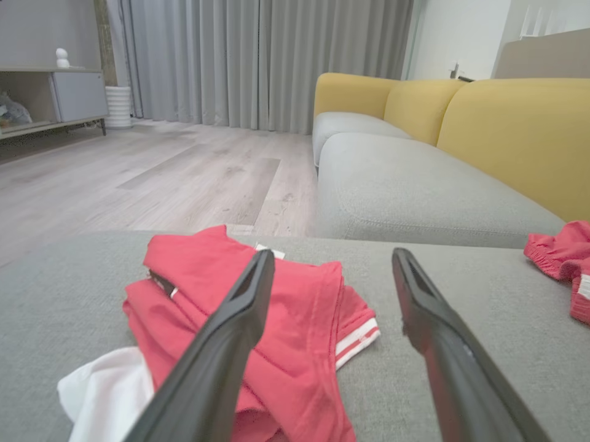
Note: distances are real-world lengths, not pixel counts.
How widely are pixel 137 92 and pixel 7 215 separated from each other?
272.3 cm

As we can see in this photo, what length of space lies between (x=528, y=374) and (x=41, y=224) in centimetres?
147.8

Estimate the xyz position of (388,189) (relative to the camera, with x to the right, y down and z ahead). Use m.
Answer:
(0.214, -0.073, 0.670)

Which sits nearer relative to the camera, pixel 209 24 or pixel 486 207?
pixel 486 207

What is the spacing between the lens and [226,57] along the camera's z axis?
3329 mm

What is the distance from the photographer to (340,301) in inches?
9.08

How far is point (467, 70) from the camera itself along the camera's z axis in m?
1.825

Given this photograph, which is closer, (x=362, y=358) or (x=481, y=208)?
(x=362, y=358)

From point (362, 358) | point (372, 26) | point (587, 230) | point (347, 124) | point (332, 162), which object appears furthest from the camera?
point (372, 26)

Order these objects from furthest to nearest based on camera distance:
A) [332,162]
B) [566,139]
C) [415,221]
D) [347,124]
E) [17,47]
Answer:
[17,47] > [347,124] > [332,162] > [566,139] > [415,221]

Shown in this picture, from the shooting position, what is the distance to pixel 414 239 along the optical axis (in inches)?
21.97

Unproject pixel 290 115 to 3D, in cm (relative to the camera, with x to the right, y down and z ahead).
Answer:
(-4.4, -121.2, 351.5)

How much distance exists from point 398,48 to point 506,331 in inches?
144.77

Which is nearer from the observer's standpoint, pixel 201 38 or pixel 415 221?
pixel 415 221

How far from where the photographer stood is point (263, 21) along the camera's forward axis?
318.0cm

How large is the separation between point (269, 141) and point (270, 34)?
122.1 cm

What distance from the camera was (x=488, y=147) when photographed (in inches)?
41.84

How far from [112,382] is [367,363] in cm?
15.7

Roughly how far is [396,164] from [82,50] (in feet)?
10.265

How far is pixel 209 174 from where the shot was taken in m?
1.882

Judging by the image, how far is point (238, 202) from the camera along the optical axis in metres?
1.501

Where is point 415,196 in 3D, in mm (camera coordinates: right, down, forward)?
(263, -55, 632)

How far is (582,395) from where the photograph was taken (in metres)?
0.174
